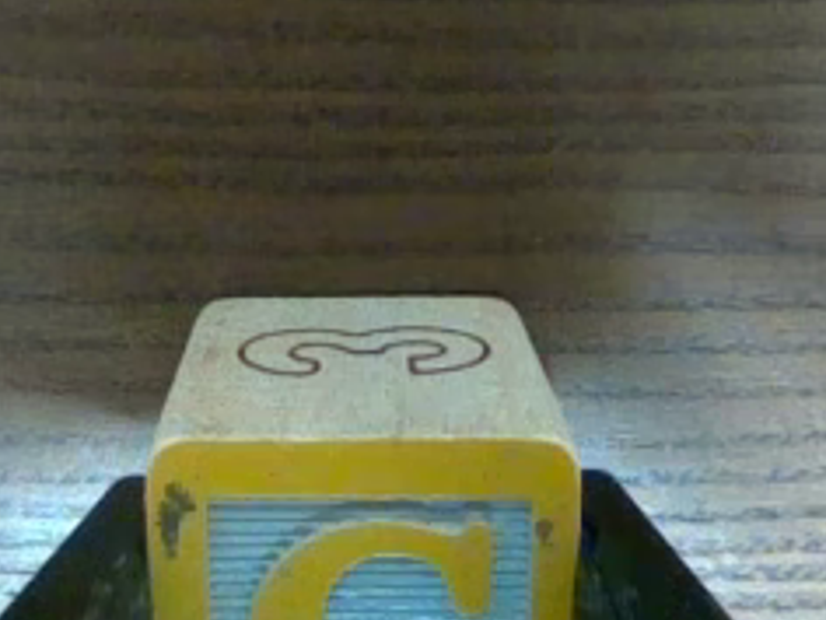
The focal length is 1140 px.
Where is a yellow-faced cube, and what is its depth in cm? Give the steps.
Pixel: (365, 460)
Endpoints: (152, 535), (575, 535)
Size in pixels = 575 - 152 = 423 px
Physical size ≈ 2.8 cm
Distance = focal length × physical size / size in pixels = 1140 × 2.8 / 423 = 7.5 cm
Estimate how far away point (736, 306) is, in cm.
10.8
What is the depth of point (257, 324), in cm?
9.8
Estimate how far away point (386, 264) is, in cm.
10.6
